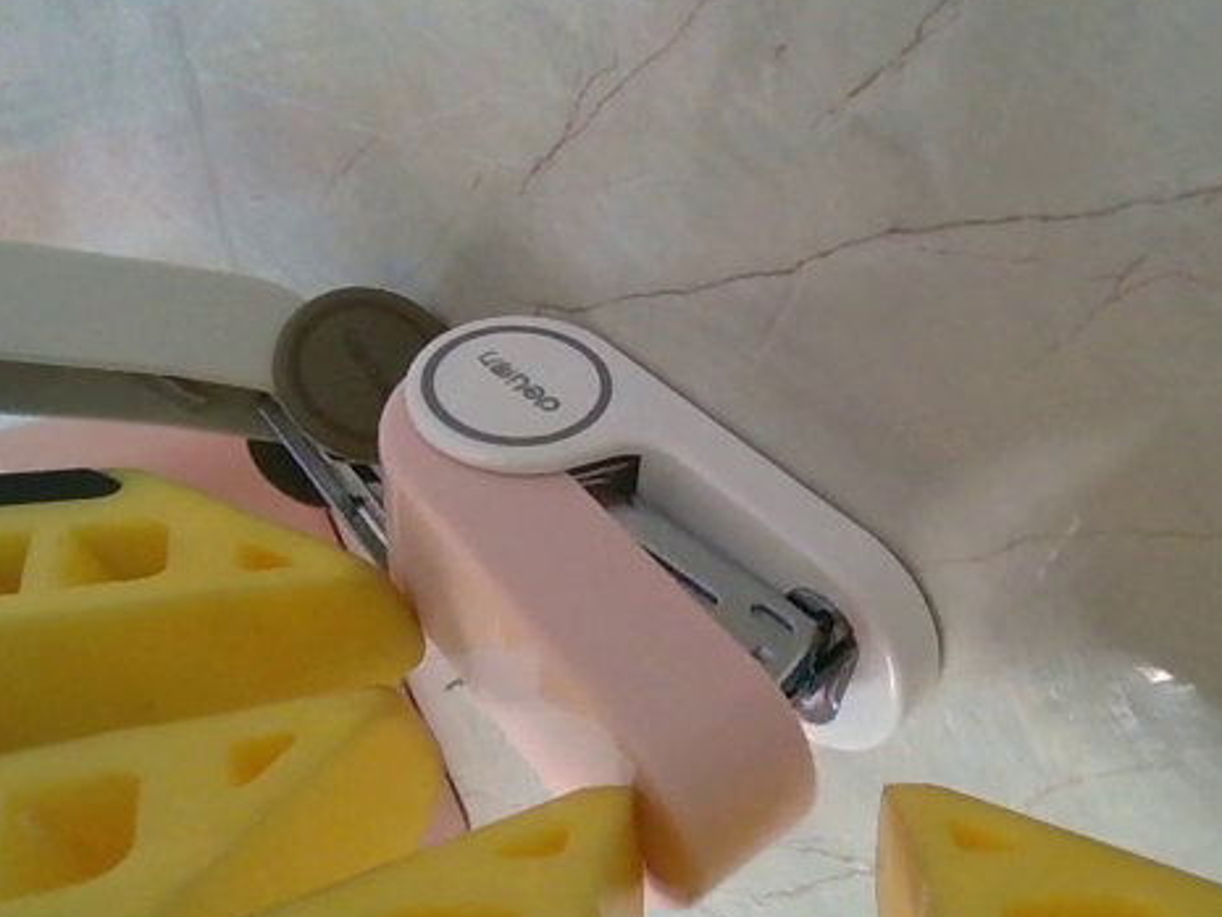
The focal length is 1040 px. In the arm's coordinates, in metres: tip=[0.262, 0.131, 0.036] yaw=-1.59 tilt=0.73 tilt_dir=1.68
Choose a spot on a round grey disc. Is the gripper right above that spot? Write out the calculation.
Round grey disc: pixel (348, 369)
Spot straight below the gripper: (758, 839)
Error right in the picture ≈ -0.083 m
Error up in the picture ≈ 0.016 m
Picture right, in the arm's axes = (cos(yaw), sin(yaw)) = (cos(-1.59), sin(-1.59)) = (-0.019, -1.000)
Picture up, in the arm's axes = (-sin(yaw), cos(yaw)) = (1.000, -0.019)
Move = error right × picture right + error up × picture up = -0.083 × (-0.019, -1.000) + 0.016 × (1.000, -0.019) = (0.018, 0.083) m
New position = tip + move = (0.262, 0.131) + (0.018, 0.083) = (0.280, 0.214) m
Length of the move = √(0.018² + 0.083²) = 0.085 m
Lined up (within 0.02 m)? 0.085 ≥ 0.02, so no
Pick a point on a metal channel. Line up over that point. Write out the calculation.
Metal channel: pixel (742, 605)
Spot straight below the gripper: (758, 839)
Error right in the picture ≈ -0.016 m
Error up in the picture ≈ 0.009 m
Picture right, in the arm's axes = (cos(yaw), sin(yaw)) = (cos(-1.59), sin(-1.59)) = (-0.019, -1.000)
Picture up, in the arm's axes = (-sin(yaw), cos(yaw)) = (1.000, -0.019)
Move = error right × picture right + error up × picture up = -0.016 × (-0.019, -1.000) + 0.009 × (1.000, -0.019) = (0.009, 0.016) m
New position = tip + move = (0.262, 0.131) + (0.009, 0.016) = (0.271, 0.147) m
Length of the move = √(0.009² + 0.016²) = 0.018 m
Lined up already (within 0.02 m)? 0.018 < 0.02, so yes
